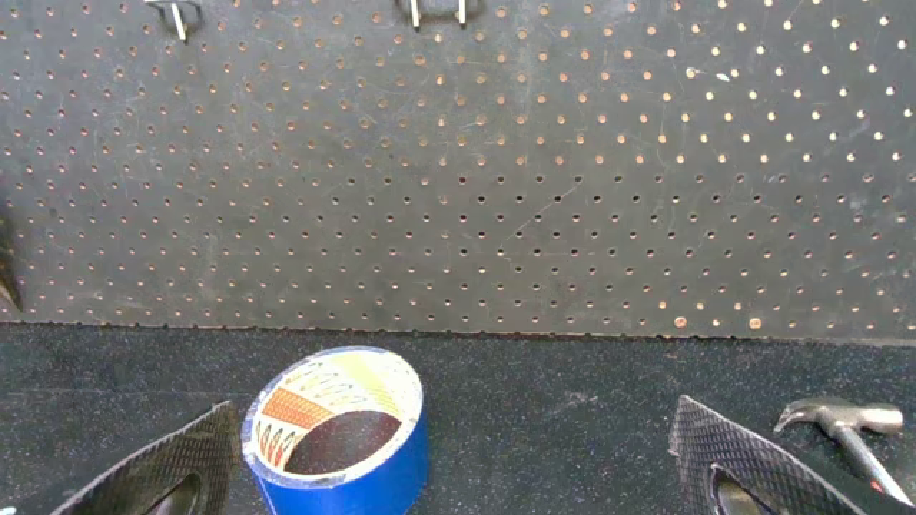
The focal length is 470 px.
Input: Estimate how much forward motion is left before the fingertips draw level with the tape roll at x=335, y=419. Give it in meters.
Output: 0.139 metres
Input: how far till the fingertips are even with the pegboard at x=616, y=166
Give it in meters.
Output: 0.227 metres
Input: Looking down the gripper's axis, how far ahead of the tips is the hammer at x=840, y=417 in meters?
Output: 0.121 metres
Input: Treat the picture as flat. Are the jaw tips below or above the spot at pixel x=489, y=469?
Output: above
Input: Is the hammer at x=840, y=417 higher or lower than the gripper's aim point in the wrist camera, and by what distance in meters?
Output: 0.128 metres down
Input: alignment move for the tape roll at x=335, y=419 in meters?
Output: 0.079 metres left; 0.155 metres down
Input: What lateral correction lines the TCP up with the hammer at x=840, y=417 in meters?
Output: 0.215 metres right
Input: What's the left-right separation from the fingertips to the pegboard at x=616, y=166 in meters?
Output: 0.100 metres right
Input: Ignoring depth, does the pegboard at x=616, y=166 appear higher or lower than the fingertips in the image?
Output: higher
